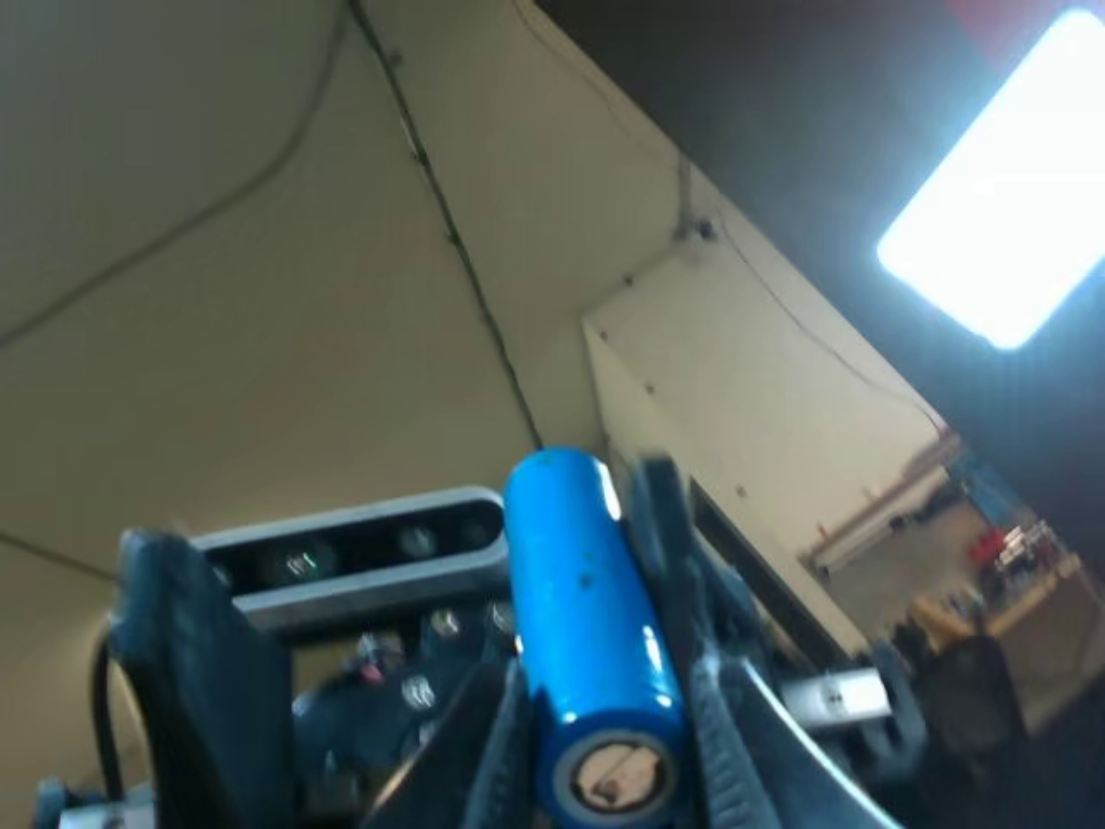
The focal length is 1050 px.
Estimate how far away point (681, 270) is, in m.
3.62
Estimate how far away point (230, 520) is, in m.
3.31
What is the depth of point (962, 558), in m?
2.94
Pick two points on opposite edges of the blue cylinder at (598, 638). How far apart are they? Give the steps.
Actual size ≈ 1.5 cm
Endpoints: (522, 648), (659, 631)
Apparent size = √((659 - 522)² + (648 - 631)²) = 138 px
